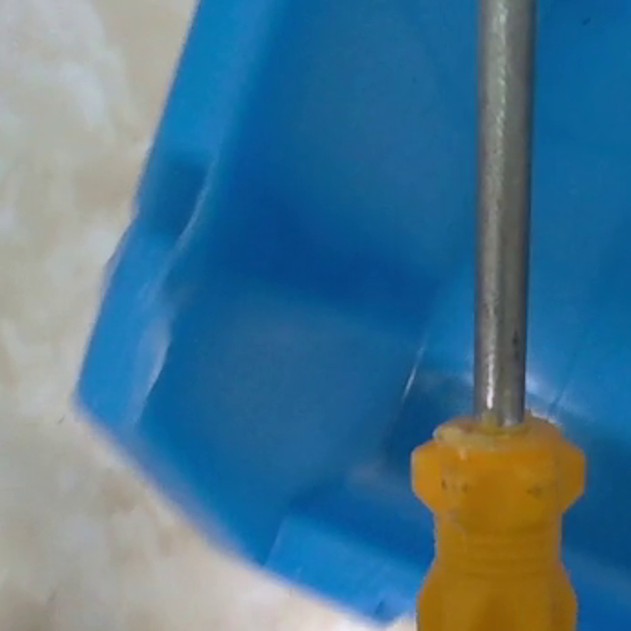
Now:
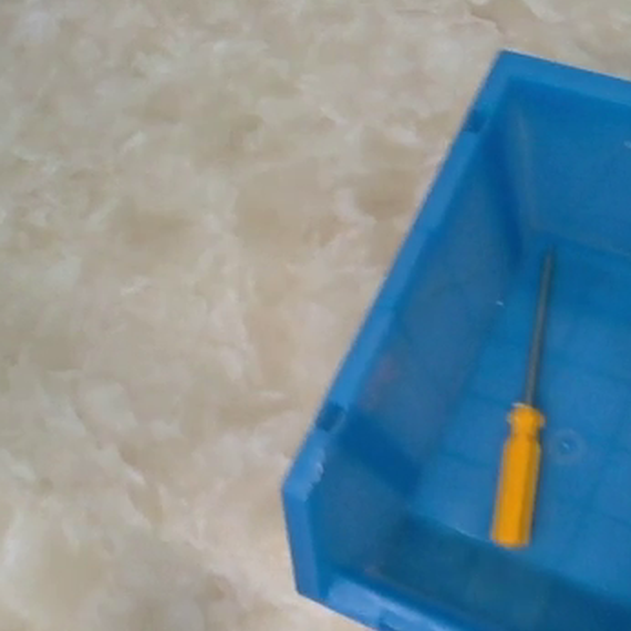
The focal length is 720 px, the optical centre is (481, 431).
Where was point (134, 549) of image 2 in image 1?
out of view
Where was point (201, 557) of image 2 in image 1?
[87, 441]
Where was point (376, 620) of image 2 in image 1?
[370, 604]
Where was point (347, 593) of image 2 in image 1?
[309, 555]
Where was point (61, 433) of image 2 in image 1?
out of view
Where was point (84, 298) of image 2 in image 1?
out of view
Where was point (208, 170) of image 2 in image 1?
out of view
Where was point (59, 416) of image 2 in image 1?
out of view
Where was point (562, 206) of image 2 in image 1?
out of view
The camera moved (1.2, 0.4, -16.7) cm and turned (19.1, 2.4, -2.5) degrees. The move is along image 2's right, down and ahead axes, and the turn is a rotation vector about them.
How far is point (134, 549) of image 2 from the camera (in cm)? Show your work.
In image 1: out of view, so can't triangulate
Estimated depth ~ 37.9 cm
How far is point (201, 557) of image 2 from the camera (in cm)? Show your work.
In image 1: (87, 441)
Lens distortion: small
Without the rotation = (87, 441) rotated by (-19.1, -2.4, 2.5) degrees = (16, 675)
Parallax in x = 16 - 201 = -185 px
Pixels from centre = 16 - 481 = -465 px
Depth = (focal length * move right - pixels from centre * move ahead) / parallax = (720 * 1.2 - (-465) * (-16.7)) / (-185) = (864 - 7765.5) / (-185) = -6901.5 / (-185) = 37.3 cm
